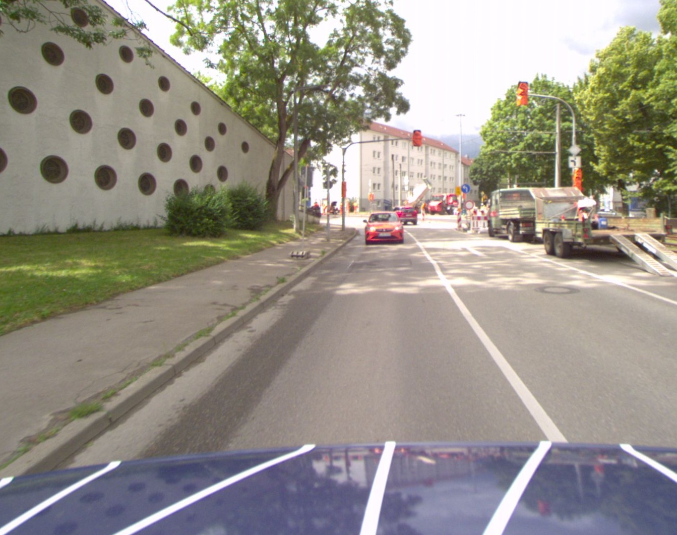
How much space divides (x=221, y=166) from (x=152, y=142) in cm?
456

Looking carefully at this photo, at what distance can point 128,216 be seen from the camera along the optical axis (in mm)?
20380

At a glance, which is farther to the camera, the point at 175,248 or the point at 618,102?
the point at 618,102

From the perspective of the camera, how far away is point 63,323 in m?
6.89

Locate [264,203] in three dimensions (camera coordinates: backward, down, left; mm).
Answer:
(-21618, -3016, 3287)

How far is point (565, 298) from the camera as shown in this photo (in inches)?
306

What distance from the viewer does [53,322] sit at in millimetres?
6798

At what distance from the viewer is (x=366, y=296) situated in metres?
8.94

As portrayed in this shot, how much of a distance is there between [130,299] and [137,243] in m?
7.88

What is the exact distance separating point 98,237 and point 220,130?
395 inches

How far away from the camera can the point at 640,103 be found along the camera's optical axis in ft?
89.6

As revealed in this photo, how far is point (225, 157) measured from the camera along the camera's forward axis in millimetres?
25401

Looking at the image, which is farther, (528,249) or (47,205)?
(47,205)

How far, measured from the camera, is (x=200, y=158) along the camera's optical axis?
77.8 ft

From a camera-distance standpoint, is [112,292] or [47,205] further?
[47,205]

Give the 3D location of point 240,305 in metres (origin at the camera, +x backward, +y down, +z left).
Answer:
(-8.06, 0.59, 1.57)

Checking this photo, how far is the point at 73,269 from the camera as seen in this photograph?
10603 mm

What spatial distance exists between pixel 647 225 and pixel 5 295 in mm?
14293

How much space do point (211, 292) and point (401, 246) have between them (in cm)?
1117

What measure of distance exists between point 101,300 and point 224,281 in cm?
271

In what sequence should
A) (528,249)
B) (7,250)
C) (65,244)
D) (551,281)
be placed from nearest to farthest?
(551,281), (7,250), (65,244), (528,249)

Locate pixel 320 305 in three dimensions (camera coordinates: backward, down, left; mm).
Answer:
(-8343, 644, 251)

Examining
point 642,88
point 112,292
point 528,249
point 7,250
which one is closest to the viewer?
point 112,292
